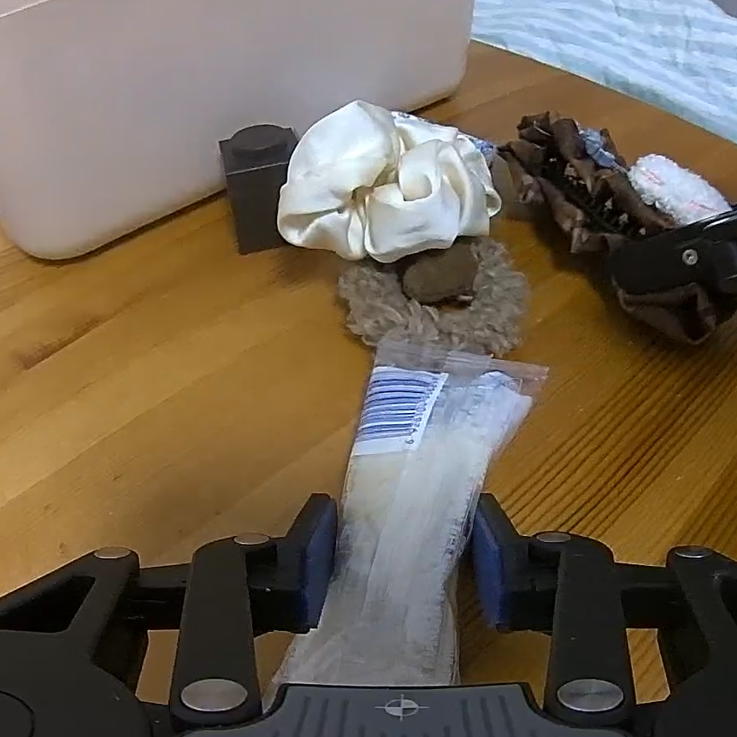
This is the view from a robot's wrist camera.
- Hey, quick one: is the cream scrunchie at (378, 185) or the barcode at (402, 397) the smaller object in real life?
- The barcode
- On the screen, which way vertically is the barcode at (402, 397) from the beige bin at (97, 69)? Up or down?
- Down
- If we moved the beige bin at (97, 69) instead of the camera, which way sideways would it need to go to be horizontally centred in the photo?
- Right
- In this photo, which way must the cream scrunchie at (378, 185) travel vertically to reach the beige bin at (97, 69): up or down?
- Up
- Toward which side of the frame must the beige bin at (97, 69) be moved to get to the cream scrunchie at (378, 185)? Say left or right.
- Right
- I need the barcode at (402, 397) at the beige bin at (97, 69). Do I move it left or right in the picture?
- Left
